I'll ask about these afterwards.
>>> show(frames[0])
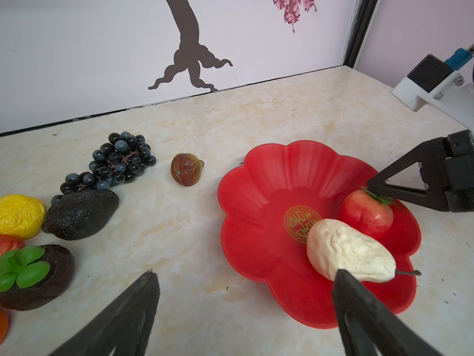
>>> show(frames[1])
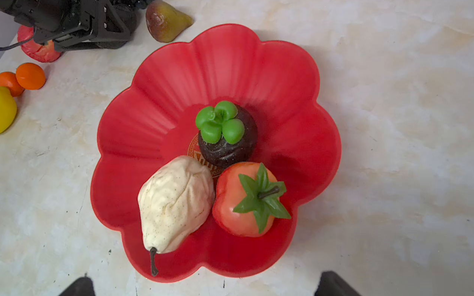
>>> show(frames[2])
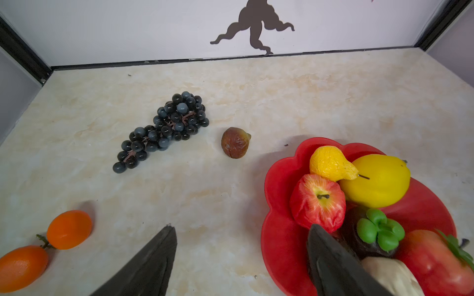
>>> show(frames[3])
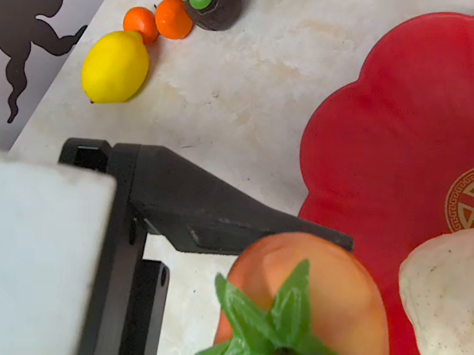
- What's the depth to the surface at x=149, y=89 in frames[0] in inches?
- Approximately 21.4 in
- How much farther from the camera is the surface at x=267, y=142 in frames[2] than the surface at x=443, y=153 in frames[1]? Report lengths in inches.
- 3.4 in
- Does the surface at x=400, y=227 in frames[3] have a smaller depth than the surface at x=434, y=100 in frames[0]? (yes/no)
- No
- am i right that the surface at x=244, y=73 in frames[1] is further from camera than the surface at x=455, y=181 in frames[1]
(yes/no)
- Yes
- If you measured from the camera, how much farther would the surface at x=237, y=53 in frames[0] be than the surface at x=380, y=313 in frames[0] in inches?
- Approximately 20.4 in
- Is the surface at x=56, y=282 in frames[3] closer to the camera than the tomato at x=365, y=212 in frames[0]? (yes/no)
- Yes
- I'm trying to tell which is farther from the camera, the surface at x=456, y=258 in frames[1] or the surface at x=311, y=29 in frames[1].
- The surface at x=311, y=29 in frames[1]
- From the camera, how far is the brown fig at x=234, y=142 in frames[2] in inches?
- Approximately 10.9 in
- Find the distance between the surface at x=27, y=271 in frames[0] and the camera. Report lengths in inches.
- Approximately 8.2 in
